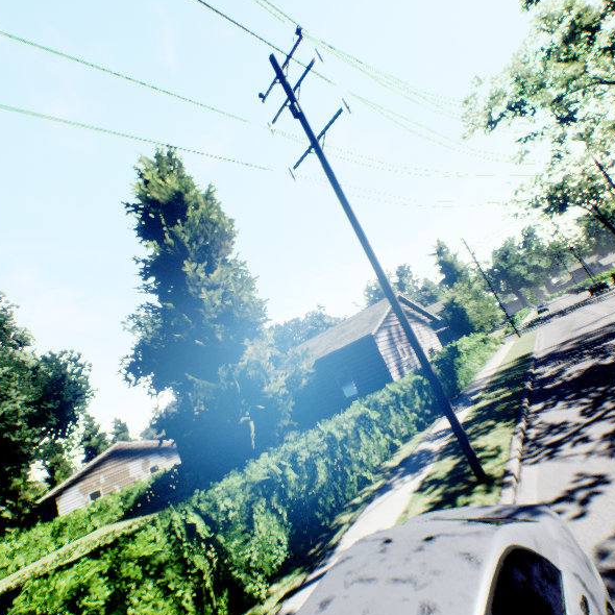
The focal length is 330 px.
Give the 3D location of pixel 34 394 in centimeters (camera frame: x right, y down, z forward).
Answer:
(-2482, 793, 2976)

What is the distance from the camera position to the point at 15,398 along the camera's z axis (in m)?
27.9

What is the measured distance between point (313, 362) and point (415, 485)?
31.4ft

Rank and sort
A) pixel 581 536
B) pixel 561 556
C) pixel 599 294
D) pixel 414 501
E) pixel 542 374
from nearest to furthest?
pixel 561 556
pixel 581 536
pixel 414 501
pixel 542 374
pixel 599 294

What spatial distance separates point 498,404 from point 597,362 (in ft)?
14.0

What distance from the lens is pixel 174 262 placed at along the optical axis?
58.3 feet

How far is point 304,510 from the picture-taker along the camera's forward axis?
7.30 metres

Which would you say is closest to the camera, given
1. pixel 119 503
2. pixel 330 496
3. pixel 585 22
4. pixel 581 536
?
pixel 581 536

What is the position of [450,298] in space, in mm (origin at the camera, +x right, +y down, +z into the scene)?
(13131, -800, 30886)

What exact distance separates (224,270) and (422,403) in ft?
39.8

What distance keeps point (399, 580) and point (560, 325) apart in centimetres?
3573

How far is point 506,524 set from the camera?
2623 mm

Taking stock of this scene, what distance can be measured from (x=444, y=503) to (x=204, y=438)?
12.6 metres

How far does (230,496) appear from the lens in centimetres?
612

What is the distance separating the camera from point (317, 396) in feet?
61.7

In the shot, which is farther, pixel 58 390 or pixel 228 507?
pixel 58 390

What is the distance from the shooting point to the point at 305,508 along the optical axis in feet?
24.1

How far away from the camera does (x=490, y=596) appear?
192cm

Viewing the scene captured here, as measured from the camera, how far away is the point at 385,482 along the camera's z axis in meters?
8.94

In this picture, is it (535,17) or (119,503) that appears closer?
(535,17)

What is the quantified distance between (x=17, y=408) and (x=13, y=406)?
42 centimetres

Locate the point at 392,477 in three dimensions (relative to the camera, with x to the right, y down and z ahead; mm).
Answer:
(2305, 4637, 9044)

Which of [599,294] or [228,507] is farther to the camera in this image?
[599,294]
